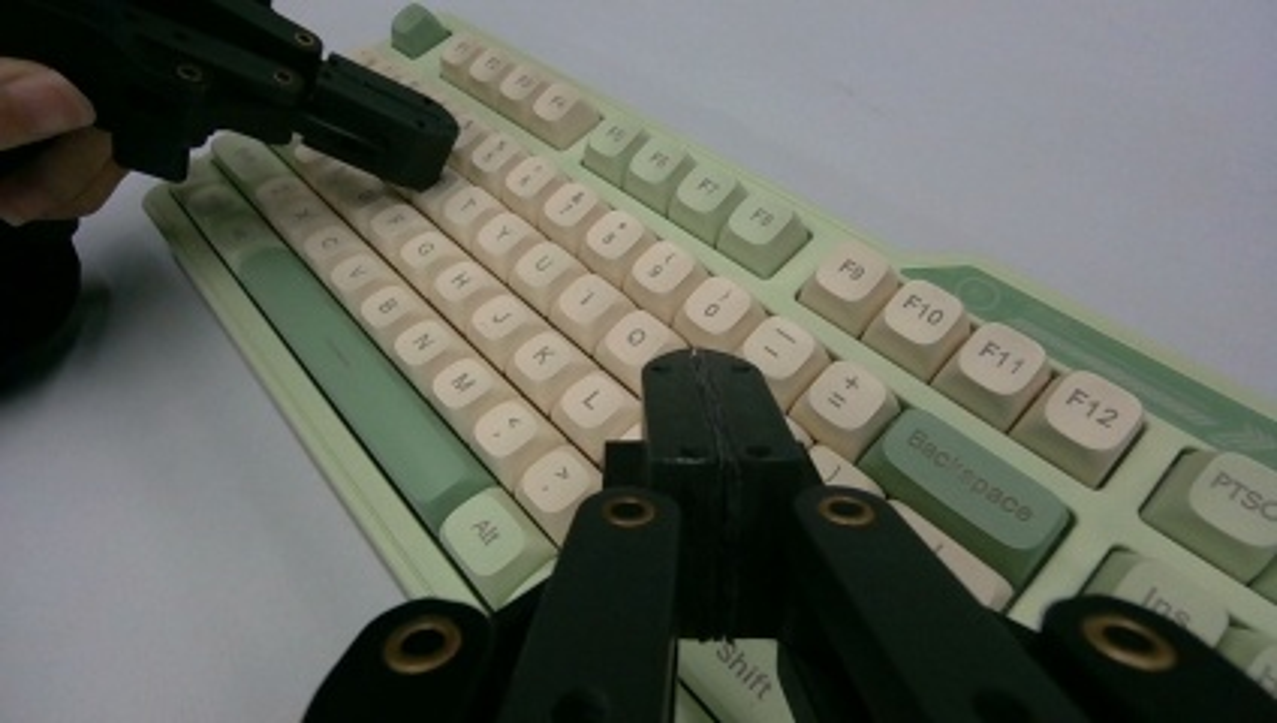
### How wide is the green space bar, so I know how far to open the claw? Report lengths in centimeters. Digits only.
1.7

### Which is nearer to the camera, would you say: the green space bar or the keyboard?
green space bar

